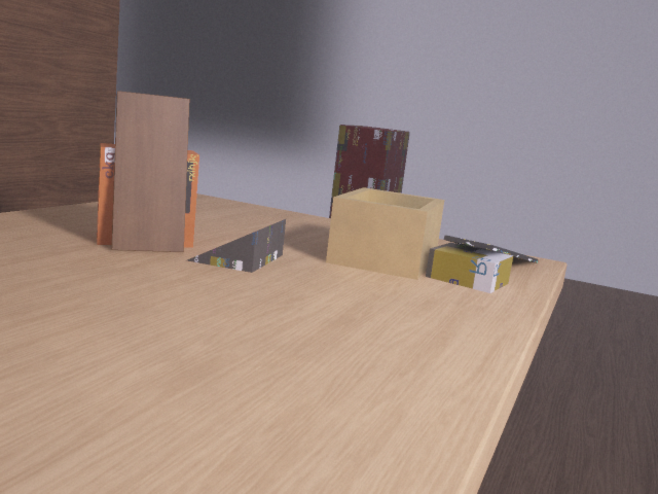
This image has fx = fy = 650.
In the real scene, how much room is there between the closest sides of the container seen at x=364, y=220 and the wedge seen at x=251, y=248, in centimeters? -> 4 cm
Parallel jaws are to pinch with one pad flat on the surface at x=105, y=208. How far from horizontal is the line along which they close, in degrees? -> 0 deg
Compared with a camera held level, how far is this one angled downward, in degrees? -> 12 deg
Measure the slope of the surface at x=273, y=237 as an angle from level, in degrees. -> 90 deg
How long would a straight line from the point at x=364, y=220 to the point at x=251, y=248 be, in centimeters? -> 11 cm
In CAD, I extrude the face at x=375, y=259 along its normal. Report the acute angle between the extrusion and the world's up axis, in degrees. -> 90 deg
